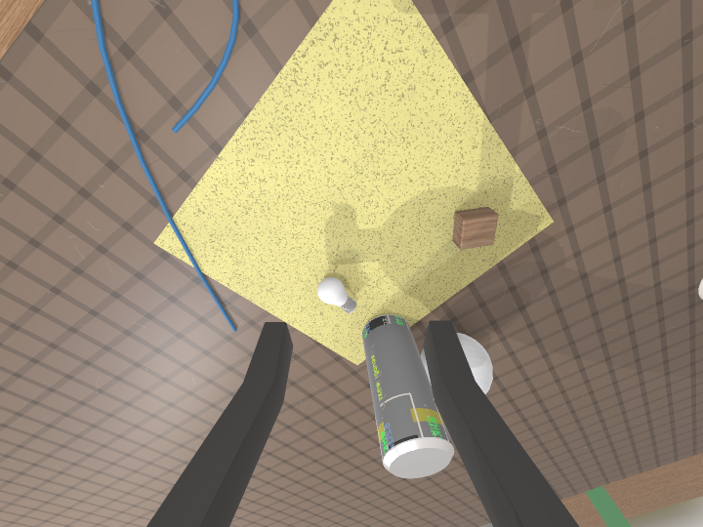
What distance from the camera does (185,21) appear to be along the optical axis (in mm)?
171

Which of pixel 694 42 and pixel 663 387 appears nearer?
pixel 694 42

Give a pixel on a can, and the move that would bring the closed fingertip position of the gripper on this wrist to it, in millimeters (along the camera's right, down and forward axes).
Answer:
[403,401], offset (37, 74, 90)

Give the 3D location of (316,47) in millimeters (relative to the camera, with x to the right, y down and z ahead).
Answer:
(-22, -138, 183)

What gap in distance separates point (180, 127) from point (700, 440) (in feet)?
3.175

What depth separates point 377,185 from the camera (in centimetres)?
23.4

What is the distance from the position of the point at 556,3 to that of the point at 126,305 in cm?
41.1

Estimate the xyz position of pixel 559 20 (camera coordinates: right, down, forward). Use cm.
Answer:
(13.6, -15.8, 18.7)

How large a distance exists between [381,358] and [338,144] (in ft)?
0.606

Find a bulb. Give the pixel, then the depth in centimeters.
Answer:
[335, 294], 25.8 centimeters

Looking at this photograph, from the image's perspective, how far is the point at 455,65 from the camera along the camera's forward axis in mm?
195

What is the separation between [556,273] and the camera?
300 mm

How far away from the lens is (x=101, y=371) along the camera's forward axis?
0.316 m

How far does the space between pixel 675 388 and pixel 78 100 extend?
2.569ft

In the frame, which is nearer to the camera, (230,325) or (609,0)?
(609,0)

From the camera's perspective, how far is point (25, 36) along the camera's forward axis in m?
0.168

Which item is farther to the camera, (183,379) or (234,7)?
(183,379)

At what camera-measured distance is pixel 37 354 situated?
0.969 ft

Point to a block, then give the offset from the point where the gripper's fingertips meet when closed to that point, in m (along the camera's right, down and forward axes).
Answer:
[475, 227], offset (0.100, -0.062, 0.110)

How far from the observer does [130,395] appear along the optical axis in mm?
341
